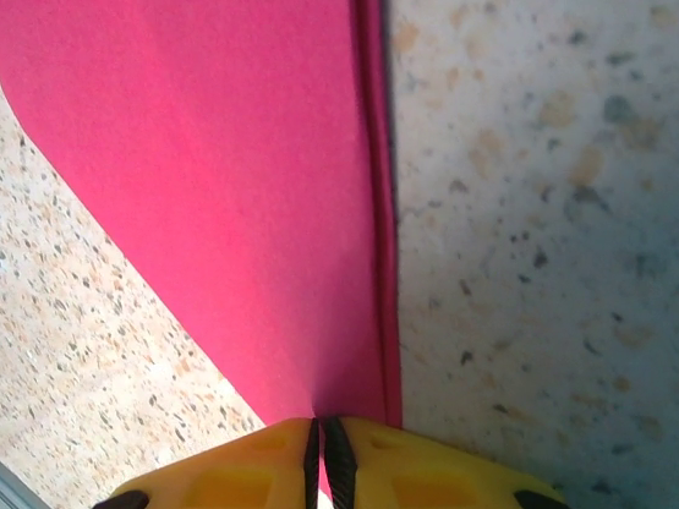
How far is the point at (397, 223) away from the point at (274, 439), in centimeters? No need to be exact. around 4 cm
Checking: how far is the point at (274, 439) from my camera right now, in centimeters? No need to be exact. around 8 cm
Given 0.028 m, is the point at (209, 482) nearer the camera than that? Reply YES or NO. NO
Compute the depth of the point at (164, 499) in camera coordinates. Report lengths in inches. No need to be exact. around 2 in
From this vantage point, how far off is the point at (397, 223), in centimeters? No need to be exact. around 7 cm
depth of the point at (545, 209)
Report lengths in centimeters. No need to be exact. around 6 cm
